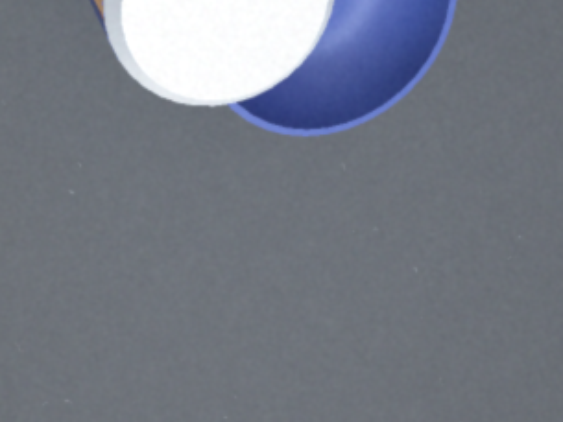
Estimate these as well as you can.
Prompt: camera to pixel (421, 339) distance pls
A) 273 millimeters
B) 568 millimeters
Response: B)

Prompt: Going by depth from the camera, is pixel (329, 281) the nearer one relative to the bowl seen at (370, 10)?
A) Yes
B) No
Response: B)

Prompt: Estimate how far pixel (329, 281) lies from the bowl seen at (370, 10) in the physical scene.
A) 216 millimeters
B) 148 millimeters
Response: B)

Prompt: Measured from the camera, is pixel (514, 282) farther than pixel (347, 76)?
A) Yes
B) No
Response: A)

